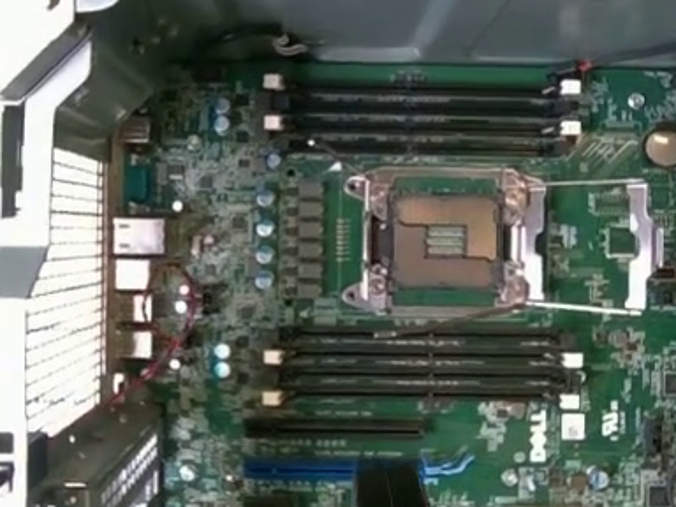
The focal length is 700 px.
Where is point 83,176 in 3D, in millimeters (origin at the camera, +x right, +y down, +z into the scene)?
(-109, -33, 294)

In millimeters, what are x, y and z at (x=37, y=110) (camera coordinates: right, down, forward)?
(-96, -46, 219)

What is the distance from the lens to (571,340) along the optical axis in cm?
34.2

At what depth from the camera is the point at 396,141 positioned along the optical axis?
355 millimetres

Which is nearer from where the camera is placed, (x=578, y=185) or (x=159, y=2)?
(x=159, y=2)

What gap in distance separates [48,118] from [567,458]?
0.966 ft

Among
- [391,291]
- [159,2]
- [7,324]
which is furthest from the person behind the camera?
[391,291]

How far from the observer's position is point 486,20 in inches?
11.24

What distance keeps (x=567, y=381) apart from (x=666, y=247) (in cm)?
8.7

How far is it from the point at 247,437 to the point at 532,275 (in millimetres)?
165

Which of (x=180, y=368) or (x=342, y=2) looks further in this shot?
(x=180, y=368)

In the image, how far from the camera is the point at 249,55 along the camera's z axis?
342mm

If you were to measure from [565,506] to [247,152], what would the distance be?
244mm

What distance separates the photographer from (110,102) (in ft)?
0.89

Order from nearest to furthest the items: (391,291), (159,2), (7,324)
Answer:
(7,324), (159,2), (391,291)

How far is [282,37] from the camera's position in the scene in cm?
32.1

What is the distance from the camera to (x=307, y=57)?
1.138ft

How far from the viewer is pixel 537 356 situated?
1.165 feet

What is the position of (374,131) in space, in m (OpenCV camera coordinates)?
(0.019, -0.063, 0.355)

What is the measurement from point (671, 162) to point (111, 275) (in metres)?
0.28

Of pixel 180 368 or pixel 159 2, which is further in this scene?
pixel 180 368

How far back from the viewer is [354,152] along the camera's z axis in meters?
0.35

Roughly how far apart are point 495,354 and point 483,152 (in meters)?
0.10
